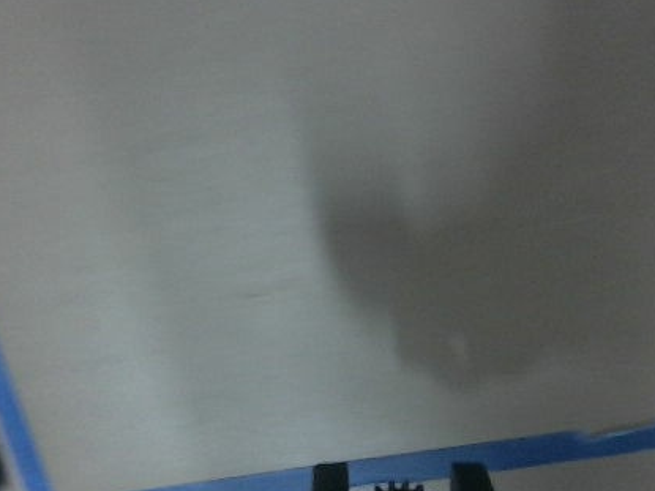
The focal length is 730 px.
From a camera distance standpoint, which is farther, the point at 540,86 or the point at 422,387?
the point at 422,387

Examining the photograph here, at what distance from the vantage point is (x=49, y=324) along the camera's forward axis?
0.232m

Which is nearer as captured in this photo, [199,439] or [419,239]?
[419,239]

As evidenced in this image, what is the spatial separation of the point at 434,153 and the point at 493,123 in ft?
0.059

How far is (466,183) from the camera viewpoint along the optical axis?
0.207 metres

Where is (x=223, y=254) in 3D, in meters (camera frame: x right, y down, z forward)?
(-0.031, 0.003, 0.220)

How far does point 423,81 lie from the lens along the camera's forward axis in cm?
20.3

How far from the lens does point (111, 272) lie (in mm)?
226

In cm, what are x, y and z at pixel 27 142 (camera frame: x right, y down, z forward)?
(-9.0, -3.1, 22.1)

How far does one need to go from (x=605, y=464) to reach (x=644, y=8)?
0.132 meters

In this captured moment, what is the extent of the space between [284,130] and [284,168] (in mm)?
11

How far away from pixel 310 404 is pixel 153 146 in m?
0.092

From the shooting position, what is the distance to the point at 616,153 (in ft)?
0.658

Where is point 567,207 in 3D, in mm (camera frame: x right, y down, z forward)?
(68, -11, 205)

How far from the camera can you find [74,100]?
8.51 inches

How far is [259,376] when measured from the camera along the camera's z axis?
22.7 centimetres

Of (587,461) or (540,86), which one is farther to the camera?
(587,461)

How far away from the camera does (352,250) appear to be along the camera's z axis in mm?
215

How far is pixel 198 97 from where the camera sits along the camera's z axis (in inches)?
8.33

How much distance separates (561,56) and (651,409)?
0.348 feet

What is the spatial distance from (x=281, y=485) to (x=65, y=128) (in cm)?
12.9
